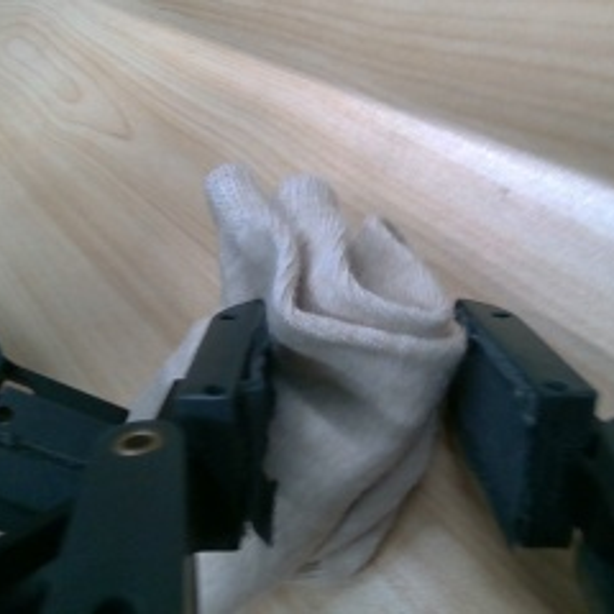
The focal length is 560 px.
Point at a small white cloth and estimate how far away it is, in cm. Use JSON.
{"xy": [367, 333], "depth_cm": 7.8}
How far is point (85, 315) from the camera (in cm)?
17.9
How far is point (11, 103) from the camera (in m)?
0.261
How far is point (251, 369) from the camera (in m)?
0.075
